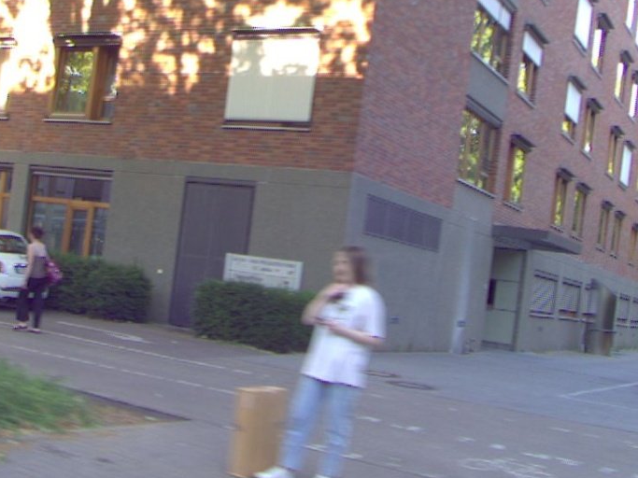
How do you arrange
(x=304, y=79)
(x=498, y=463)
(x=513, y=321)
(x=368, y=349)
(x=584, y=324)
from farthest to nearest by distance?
1. (x=584, y=324)
2. (x=513, y=321)
3. (x=304, y=79)
4. (x=498, y=463)
5. (x=368, y=349)

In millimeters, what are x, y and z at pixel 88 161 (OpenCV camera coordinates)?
(-5244, -1705, 20563)

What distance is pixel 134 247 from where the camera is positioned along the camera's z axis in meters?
19.8

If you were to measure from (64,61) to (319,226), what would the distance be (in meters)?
8.03

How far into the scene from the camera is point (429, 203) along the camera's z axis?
70.2 ft

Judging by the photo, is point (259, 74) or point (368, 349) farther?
point (259, 74)

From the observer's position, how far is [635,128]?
44.2 meters

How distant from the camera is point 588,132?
116 feet

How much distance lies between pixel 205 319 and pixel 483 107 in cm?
1092

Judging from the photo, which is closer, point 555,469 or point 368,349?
point 368,349

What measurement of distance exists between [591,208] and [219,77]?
2234cm

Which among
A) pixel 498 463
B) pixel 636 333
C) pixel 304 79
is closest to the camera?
pixel 498 463

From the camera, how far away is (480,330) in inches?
1018

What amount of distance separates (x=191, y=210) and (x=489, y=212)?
31.5 ft

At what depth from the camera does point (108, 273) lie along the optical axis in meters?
17.9

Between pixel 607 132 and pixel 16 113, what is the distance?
1001 inches

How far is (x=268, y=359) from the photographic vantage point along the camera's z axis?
1470 cm

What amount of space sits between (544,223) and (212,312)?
679 inches

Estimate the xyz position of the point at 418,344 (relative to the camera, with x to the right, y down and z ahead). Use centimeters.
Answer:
(227, 236, 2162)

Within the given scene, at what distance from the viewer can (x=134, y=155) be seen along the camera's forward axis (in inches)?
787

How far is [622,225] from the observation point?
44.0 m

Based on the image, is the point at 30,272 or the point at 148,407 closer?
the point at 148,407

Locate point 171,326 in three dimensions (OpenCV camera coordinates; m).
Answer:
(-3.07, 1.74, 18.84)
